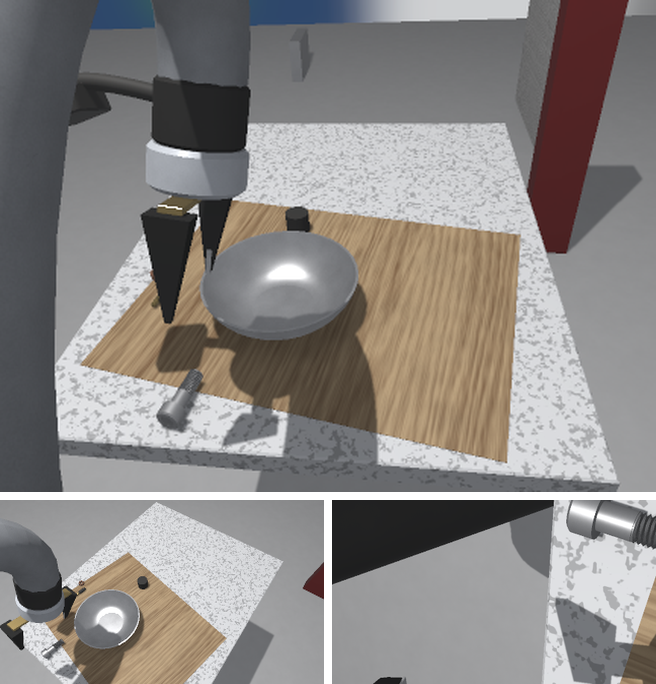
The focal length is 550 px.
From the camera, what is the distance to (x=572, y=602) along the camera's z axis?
0.303 meters

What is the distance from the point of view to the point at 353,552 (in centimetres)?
49.3

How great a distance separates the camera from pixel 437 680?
147.4 cm

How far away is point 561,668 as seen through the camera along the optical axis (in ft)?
1.043

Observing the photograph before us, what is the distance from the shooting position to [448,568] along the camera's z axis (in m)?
1.358

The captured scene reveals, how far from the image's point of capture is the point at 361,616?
1538 millimetres
